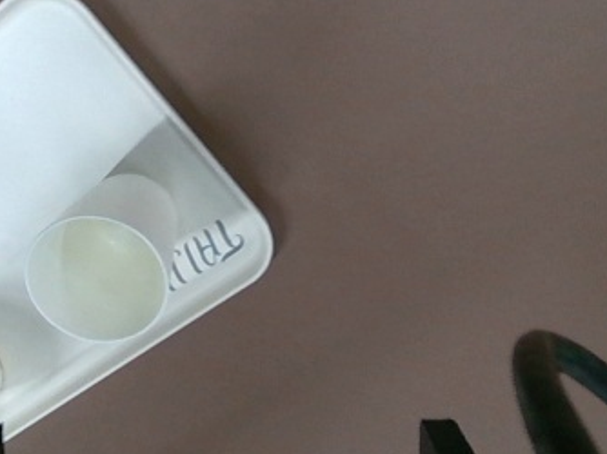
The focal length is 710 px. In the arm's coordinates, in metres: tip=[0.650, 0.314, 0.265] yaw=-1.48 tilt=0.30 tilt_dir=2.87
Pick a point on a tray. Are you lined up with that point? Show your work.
Tray: pixel (19, 128)
Where the gripper would land: (283, 105)
Error right in the image ~ -0.157 m
Error up in the image ~ -0.015 m
Image right, in the arm's axes = (cos(yaw), sin(yaw)) = (cos(-1.48), sin(-1.48)) = (0.091, -0.996)
Image up, in the arm's axes = (-sin(yaw), cos(yaw)) = (0.996, 0.091)
Move = error right * image right + error up * image up = -0.157 * (0.091, -0.996) + (-0.015) * (0.996, 0.091) = (-0.029, 0.155) m
Target = tip + move = (0.650, 0.314) + (-0.029, 0.155) = (0.621, 0.469) m
Distance to move = sqrt((-0.029)**2 + 0.155**2) = 0.158 m
Lined up (within 0.02 m)? 0.158 >= 0.02, so no
